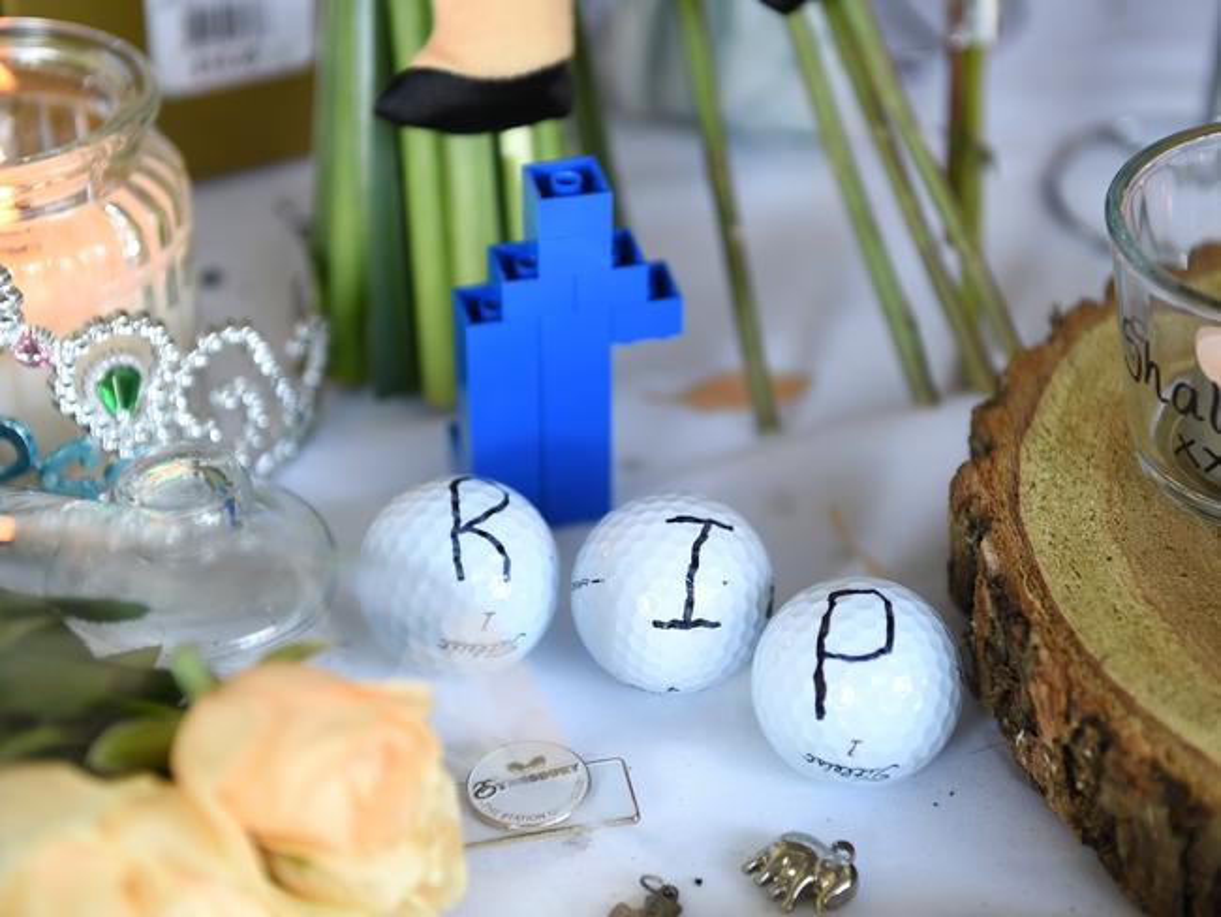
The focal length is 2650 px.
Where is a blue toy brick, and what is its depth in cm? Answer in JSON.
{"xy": [556, 344], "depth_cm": 60.7}
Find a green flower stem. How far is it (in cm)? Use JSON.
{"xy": [861, 211], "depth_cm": 66.1}
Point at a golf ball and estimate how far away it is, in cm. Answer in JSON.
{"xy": [857, 683], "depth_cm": 54.3}
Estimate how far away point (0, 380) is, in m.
0.600
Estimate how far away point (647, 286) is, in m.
0.606
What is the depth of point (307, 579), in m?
0.587
